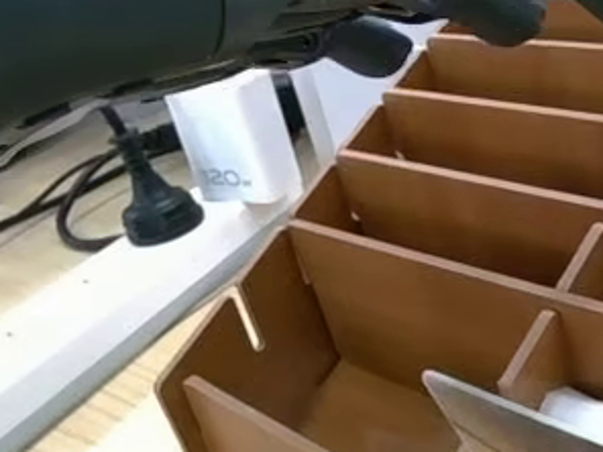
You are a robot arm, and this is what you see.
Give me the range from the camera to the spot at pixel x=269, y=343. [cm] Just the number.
25.9
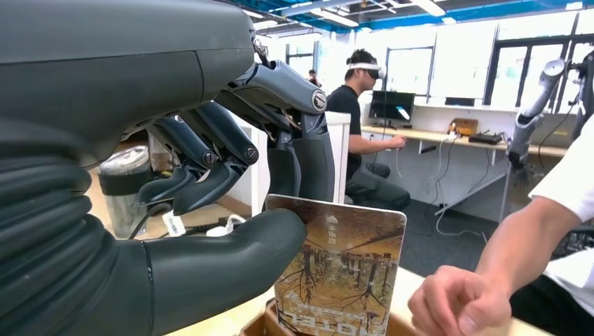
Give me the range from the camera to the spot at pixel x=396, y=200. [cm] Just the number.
173.2
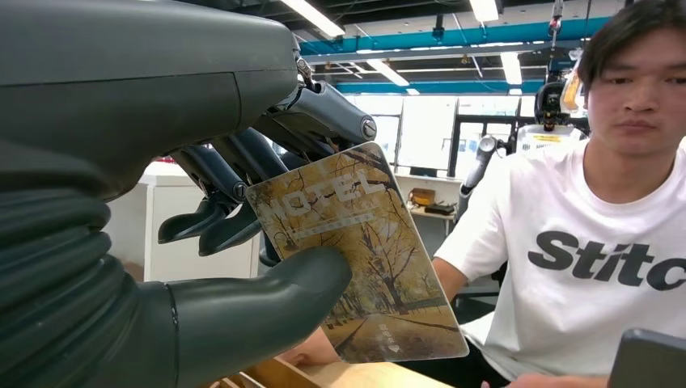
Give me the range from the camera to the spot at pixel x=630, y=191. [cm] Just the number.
57.9
